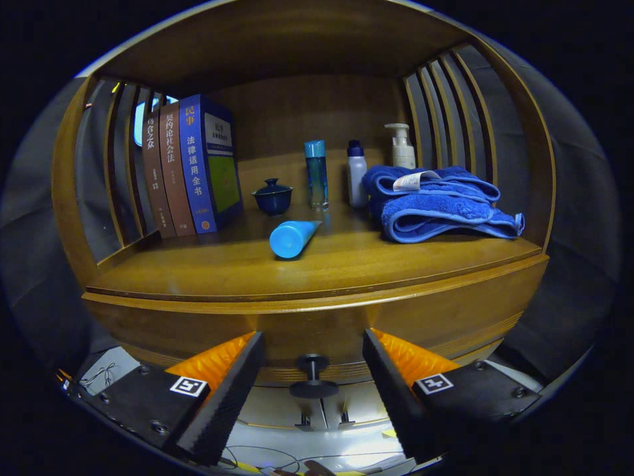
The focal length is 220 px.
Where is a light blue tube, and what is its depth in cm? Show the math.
Pixel: (292, 233)
Edge pixels: (279, 224), (306, 243)
Apparent span = sqrt((306 - 279)^2 + (243 - 224)^2) = 33 px
Physical span: about 3.0 cm
Distance from the camera = focal length * physical span / apparent span = 220 * 3.0 / 33 = 20.0 cm
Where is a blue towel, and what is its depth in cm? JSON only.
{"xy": [459, 184], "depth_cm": 18.9}
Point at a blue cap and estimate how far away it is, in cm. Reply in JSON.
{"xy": [316, 146], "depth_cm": 32.4}
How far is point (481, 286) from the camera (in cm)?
12.4
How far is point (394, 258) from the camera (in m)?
0.172
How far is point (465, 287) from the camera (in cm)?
12.4
